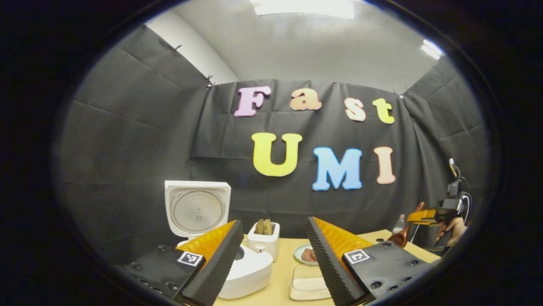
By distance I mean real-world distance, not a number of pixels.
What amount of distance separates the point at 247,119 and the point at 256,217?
2.748 feet

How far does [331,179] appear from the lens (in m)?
0.840

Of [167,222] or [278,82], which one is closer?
[167,222]

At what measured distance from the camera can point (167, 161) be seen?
828mm

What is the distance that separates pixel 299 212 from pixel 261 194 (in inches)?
11.19

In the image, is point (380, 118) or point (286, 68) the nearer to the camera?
point (380, 118)

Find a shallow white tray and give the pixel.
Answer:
(308, 284)

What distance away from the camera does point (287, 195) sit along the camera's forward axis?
0.878 m

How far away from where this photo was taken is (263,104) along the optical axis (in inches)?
44.11

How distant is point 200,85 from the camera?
1.147m

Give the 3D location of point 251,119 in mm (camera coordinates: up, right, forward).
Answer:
(295, -153, 1090)

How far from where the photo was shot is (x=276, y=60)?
2178 mm

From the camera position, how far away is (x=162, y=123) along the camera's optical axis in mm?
769

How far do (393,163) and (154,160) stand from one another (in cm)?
161.8

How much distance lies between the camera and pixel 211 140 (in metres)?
1.094

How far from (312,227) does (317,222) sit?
1.2 centimetres

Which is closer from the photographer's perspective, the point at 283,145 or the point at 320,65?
the point at 283,145

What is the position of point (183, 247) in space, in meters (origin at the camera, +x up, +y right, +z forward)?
(-0.081, -0.068, 0.071)
